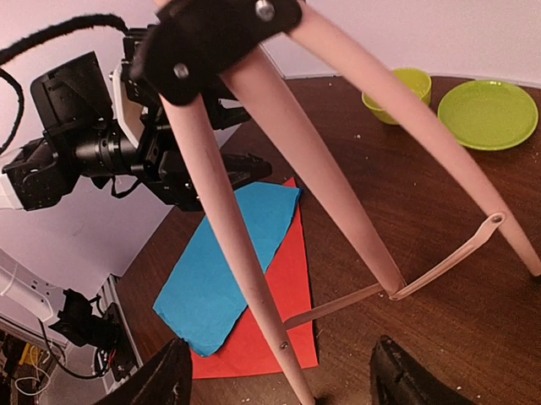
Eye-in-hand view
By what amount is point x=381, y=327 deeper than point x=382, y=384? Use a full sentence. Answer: From the viewpoint, point x=381, y=327 is farther than point x=382, y=384 by approximately 18.4 cm.
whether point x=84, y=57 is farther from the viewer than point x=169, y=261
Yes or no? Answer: No.
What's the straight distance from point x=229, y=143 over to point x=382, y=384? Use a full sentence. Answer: distance from point x=229, y=143 to point x=382, y=384 is roughly 66.1 cm
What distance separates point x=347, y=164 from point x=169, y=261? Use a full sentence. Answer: The 3D distance between point x=347, y=164 and point x=169, y=261 comes to 38.3 cm.
